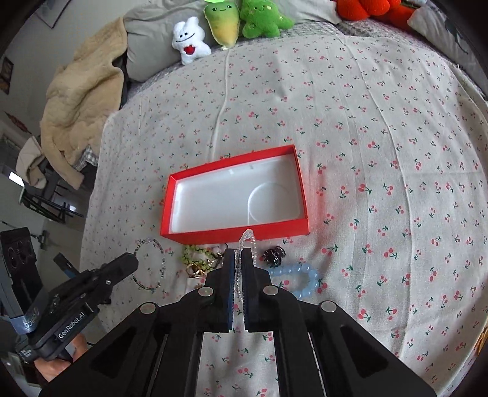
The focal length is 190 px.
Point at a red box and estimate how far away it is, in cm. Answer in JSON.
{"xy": [268, 170], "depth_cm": 22.7}
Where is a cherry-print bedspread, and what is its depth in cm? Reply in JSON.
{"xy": [385, 127], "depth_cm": 20.5}
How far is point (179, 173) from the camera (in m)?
0.260
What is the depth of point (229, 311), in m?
0.069
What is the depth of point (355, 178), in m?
0.211
